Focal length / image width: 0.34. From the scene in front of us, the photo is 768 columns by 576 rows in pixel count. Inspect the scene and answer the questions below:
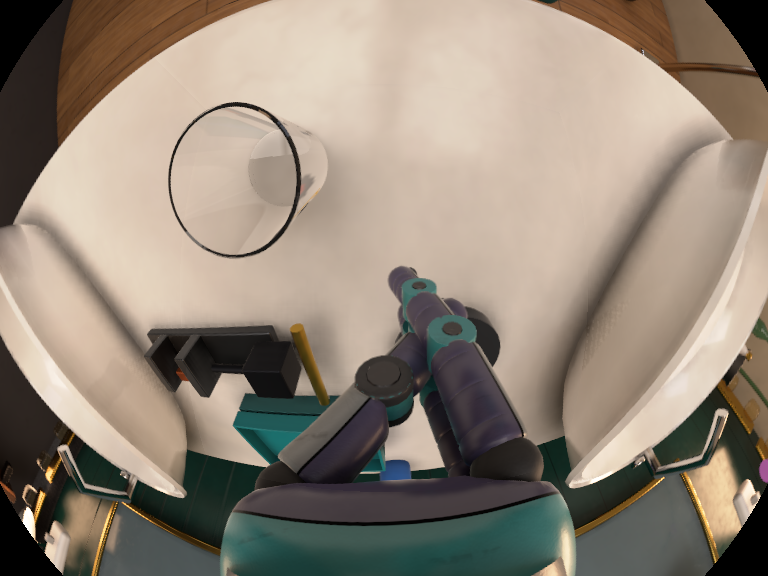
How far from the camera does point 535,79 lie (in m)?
0.133

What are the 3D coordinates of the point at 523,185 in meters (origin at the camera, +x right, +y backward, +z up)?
(0.114, -0.179, 0.083)

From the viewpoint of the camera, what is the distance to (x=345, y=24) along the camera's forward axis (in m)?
0.115

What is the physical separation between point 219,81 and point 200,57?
1.46 inches

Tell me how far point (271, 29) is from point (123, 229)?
249mm

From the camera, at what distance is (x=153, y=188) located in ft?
0.535

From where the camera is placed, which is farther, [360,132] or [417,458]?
[417,458]

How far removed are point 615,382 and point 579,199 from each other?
0.585 ft

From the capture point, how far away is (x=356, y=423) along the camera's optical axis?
2.30 inches

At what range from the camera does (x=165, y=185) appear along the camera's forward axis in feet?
0.537

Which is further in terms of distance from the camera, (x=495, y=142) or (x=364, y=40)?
(x=495, y=142)

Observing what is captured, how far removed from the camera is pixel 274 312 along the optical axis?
233 millimetres

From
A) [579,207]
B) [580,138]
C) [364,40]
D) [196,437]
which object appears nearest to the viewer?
[364,40]

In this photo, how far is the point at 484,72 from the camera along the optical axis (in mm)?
135

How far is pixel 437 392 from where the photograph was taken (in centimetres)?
7.7

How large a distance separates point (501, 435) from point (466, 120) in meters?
0.192

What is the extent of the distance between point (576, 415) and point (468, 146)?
31.8cm

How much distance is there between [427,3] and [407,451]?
565mm

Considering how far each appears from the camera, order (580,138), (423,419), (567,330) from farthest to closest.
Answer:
(423,419), (567,330), (580,138)

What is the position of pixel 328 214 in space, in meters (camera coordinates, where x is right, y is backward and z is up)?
(-0.042, -0.190, 0.056)

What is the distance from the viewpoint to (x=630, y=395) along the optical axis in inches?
5.58

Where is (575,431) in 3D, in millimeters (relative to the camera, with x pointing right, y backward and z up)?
(237, -225, -178)
